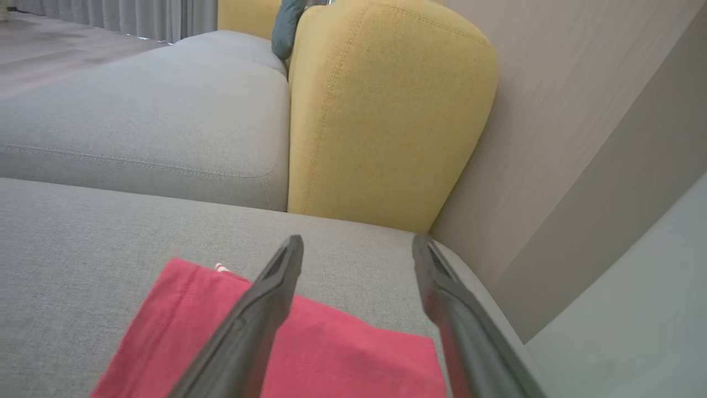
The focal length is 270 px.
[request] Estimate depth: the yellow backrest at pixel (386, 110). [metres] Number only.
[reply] 0.411
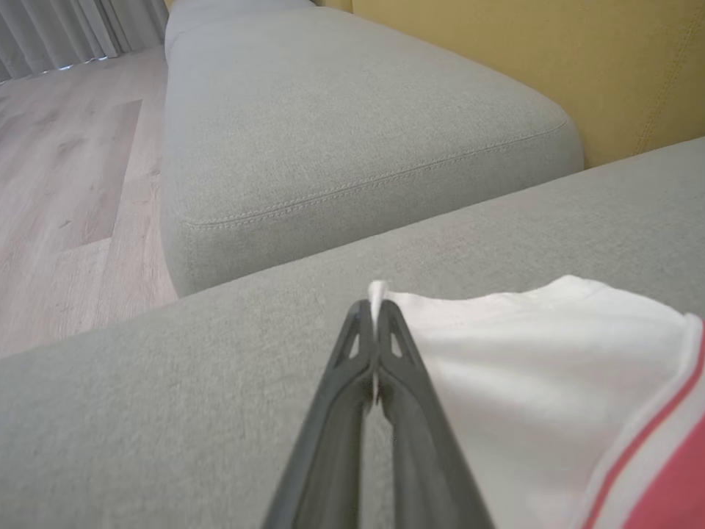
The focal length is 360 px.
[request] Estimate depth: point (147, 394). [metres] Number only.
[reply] 0.188
